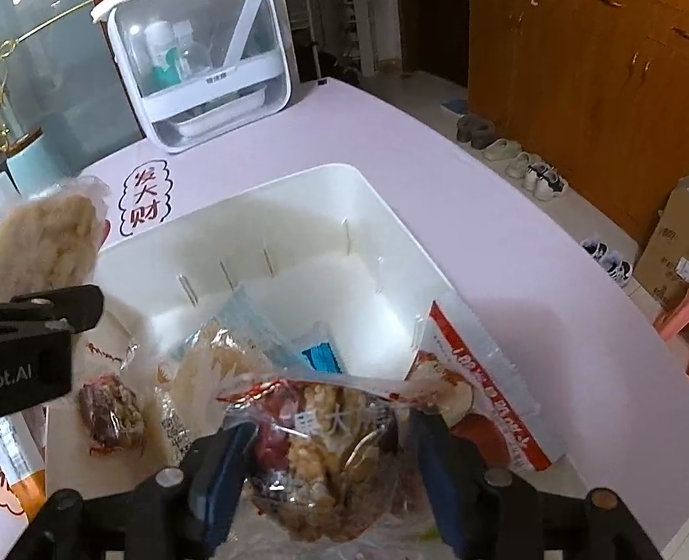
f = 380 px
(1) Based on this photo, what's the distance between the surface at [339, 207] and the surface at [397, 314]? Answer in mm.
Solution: 98mm
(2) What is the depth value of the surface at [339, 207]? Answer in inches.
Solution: 11.9in
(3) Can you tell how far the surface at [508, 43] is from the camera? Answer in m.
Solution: 1.466m
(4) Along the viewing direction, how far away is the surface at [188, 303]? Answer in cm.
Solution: 30.7cm
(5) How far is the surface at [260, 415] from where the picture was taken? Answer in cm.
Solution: 10.1cm
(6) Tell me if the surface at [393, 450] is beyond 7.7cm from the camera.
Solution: yes
